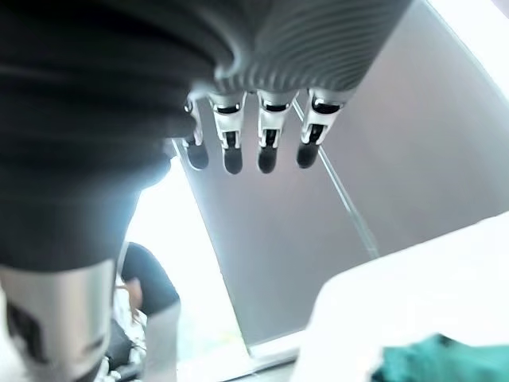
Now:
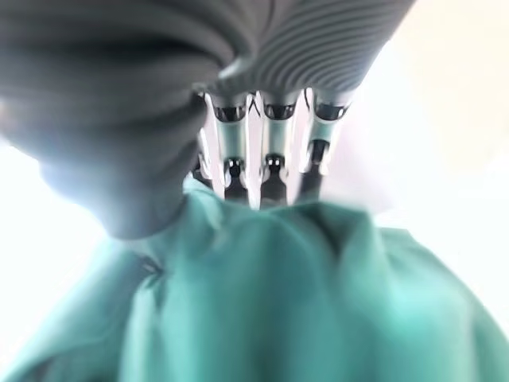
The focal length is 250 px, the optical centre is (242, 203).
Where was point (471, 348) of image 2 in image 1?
out of view
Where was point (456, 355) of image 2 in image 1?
out of view
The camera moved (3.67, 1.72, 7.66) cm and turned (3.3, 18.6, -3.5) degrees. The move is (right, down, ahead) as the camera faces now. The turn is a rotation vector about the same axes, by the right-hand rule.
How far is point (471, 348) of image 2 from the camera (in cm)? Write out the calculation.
In image 1: out of view, so can't triangulate
Depth: about 7.1 cm
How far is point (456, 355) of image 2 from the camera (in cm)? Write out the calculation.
In image 1: out of view, so can't triangulate
Depth: about 6.9 cm
